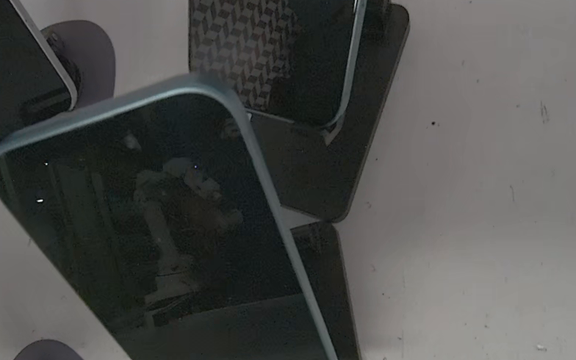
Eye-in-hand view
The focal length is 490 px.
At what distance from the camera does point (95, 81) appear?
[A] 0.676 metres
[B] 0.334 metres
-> [B] 0.334 metres
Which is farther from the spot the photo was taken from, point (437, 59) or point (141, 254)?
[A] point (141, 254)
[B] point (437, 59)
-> [B] point (437, 59)
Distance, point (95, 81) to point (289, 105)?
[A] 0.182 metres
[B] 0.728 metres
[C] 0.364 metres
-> [A] 0.182 metres
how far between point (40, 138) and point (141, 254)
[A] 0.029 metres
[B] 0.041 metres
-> [B] 0.041 metres
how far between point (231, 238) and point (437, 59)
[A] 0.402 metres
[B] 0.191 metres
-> [B] 0.191 metres
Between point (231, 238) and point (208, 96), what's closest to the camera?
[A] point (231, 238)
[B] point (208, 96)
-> [B] point (208, 96)
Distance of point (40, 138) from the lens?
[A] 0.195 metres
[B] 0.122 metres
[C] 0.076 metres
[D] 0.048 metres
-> [B] 0.122 metres
